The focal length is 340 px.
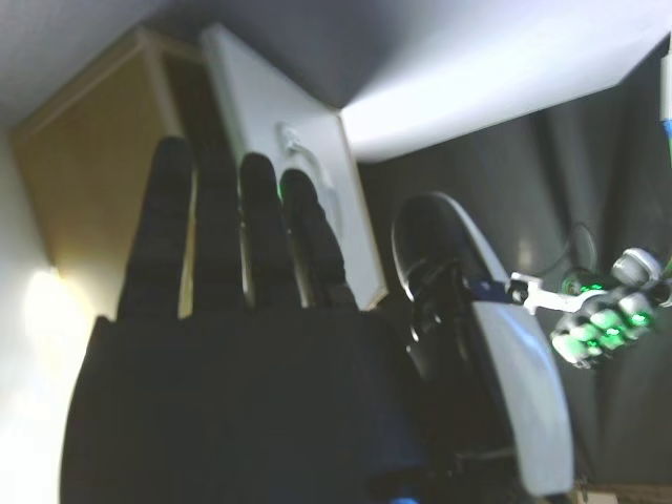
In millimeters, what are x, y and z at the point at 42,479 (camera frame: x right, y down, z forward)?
(-248, 175, 263)

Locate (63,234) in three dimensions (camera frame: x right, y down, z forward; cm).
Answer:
(-24.6, -3.3, 29.1)

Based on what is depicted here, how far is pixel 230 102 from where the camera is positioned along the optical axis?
8.21 inches

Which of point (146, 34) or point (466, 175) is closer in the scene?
point (146, 34)

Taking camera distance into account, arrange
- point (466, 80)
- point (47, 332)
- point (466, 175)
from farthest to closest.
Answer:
point (466, 175), point (466, 80), point (47, 332)

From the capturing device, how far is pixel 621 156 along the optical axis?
2.448 feet

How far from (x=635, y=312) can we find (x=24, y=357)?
54.1 centimetres

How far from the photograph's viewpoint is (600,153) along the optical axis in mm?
761

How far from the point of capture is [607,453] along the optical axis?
96.7cm

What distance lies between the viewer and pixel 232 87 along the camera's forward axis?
0.680ft

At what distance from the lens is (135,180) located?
23.4 cm

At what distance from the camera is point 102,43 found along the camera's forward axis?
0.210 metres

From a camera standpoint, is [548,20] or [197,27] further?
[548,20]

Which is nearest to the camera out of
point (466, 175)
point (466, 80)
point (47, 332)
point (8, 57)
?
point (8, 57)

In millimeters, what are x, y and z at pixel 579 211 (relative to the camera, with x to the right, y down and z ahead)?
(605, -150, 818)

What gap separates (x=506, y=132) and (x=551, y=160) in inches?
5.07

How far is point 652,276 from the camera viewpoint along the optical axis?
1.018ft

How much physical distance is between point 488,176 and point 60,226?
899 mm

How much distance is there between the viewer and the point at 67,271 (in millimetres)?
303

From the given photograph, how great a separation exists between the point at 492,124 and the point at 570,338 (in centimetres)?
67.0

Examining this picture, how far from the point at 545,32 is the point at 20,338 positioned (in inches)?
23.79

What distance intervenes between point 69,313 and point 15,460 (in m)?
0.127
